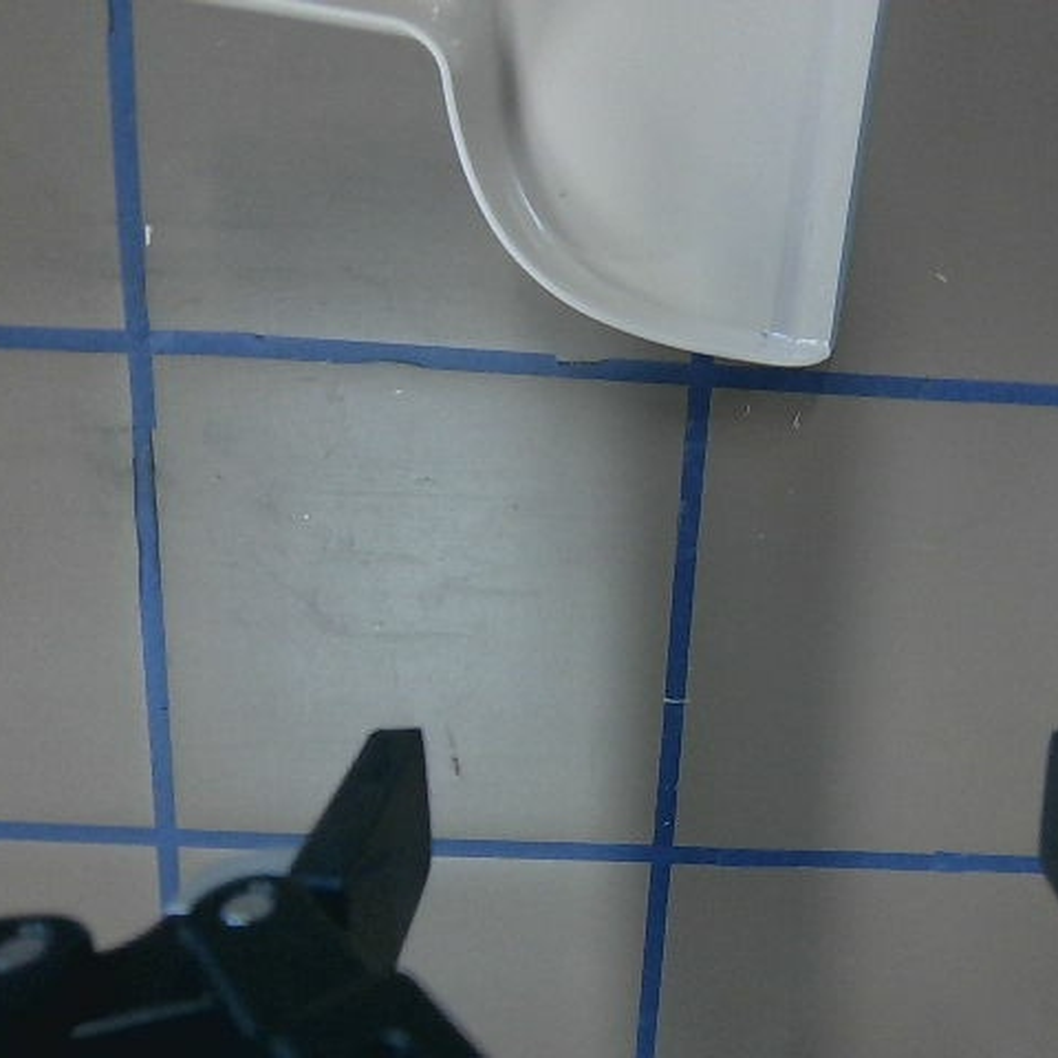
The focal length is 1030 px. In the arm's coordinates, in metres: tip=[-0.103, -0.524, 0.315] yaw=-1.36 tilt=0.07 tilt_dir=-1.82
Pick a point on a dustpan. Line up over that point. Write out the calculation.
Dustpan: pixel (660, 148)
Spot straight below the gripper: (659, 451)
Error right in the picture ≈ 0.002 m
Error up in the picture ≈ 0.125 m
Picture right, in the arm's axes = (cos(yaw), sin(yaw)) = (cos(-1.36), sin(-1.36)) = (0.209, -0.978)
Picture up, in the arm's axes = (-sin(yaw), cos(yaw)) = (0.978, 0.209)
Move = error right × picture right + error up × picture up = 0.002 × (0.209, -0.978) + 0.125 × (0.978, 0.209) = (0.123, 0.024) m
Target = tip + move = (-0.103, -0.524) + (0.123, 0.024) = (0.020, -0.500) m
Length of the move = √(0.123² + 0.024²) = 0.125 m
Lined up already (within 0.02 m)? 0.125 ≥ 0.02, so no
